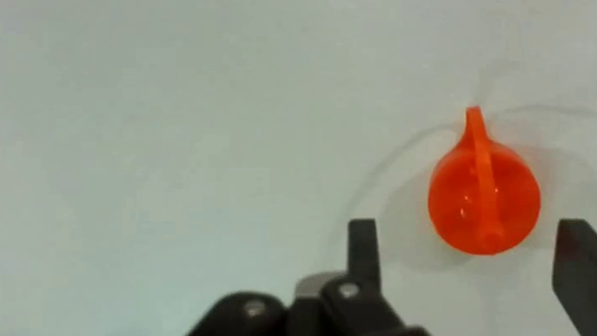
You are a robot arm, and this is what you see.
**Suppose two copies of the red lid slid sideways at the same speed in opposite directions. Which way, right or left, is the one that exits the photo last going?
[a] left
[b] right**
[a]

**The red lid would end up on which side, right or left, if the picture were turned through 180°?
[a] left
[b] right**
[a]

